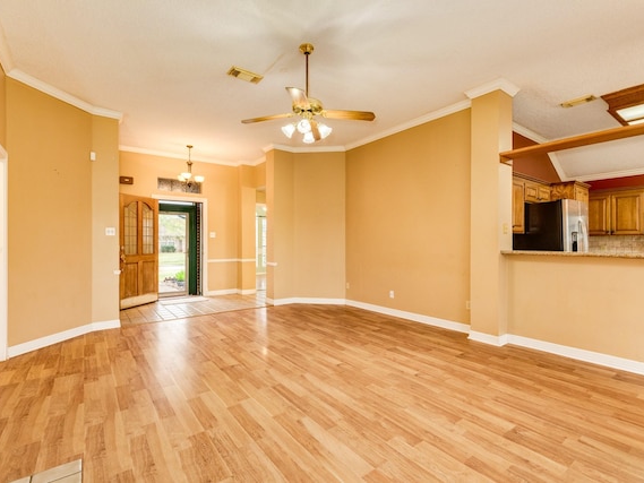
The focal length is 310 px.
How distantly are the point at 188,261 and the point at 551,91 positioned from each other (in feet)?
24.9

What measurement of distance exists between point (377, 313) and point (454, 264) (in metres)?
1.67

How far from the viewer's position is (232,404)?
7.92 ft

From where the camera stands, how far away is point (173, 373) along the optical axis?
9.78ft

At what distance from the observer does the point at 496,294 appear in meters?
3.70

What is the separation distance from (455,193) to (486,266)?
111cm

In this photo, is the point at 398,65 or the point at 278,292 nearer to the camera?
the point at 398,65

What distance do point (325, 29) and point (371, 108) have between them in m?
1.76

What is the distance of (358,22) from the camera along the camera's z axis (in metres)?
2.64

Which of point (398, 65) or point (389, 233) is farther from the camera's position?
point (389, 233)

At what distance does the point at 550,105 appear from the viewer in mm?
4163

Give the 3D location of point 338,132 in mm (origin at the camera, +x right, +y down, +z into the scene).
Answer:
(297, -1867, 5378)

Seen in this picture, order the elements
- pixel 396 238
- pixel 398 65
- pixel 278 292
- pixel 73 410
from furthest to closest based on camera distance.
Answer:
pixel 278 292 → pixel 396 238 → pixel 398 65 → pixel 73 410

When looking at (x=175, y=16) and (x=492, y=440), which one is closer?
(x=492, y=440)

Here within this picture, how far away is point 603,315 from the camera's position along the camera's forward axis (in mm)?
3134

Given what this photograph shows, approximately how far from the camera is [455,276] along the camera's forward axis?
4333 mm

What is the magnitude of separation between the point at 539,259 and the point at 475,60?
232 centimetres

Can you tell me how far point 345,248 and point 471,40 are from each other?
3975mm

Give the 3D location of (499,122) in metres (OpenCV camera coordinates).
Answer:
(2.10, -1.40, 3.65)

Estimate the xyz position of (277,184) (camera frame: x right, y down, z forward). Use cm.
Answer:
(-85, -110, 613)

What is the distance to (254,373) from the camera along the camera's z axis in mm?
2973

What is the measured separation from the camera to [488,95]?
3.72 m

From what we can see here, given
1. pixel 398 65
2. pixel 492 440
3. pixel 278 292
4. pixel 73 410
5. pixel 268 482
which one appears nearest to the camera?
pixel 268 482
